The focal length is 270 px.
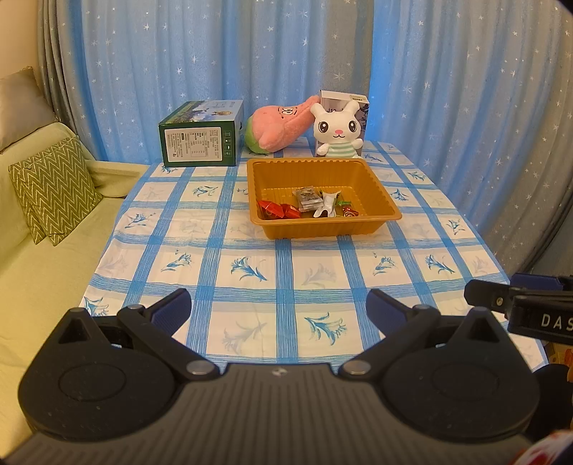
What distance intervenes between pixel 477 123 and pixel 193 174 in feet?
3.264

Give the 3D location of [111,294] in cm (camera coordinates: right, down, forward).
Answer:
(-26.6, 10.8, 35.6)

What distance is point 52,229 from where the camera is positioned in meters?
0.836

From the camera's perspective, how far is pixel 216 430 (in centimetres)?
4.0

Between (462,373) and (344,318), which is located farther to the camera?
(344,318)

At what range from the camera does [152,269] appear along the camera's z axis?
40.7 centimetres

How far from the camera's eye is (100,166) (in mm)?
1082

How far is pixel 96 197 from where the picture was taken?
107.8cm

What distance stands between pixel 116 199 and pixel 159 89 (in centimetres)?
56.4

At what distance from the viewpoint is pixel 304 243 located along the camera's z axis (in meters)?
0.475

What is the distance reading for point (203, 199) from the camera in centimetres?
56.3

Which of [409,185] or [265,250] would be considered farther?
[409,185]

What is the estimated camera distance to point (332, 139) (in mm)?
637

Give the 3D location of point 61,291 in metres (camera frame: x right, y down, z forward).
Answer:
(-0.777, 0.231, 0.696)

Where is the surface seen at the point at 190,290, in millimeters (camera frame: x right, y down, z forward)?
(-134, 98, 382)

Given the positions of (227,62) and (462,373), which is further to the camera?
(227,62)

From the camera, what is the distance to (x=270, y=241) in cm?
47.8

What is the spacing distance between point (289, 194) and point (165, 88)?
2.608 feet

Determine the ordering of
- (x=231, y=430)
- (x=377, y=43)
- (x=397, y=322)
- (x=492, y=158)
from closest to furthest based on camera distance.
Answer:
(x=231, y=430), (x=397, y=322), (x=377, y=43), (x=492, y=158)

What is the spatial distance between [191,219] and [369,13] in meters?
0.821

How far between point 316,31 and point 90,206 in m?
1.211

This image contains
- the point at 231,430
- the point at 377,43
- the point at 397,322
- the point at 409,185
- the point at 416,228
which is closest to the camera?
the point at 231,430

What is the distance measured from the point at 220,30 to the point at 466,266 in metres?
1.032
